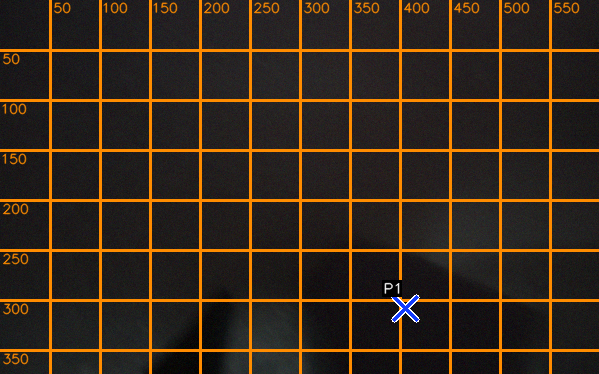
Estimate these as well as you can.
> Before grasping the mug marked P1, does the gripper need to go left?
nope
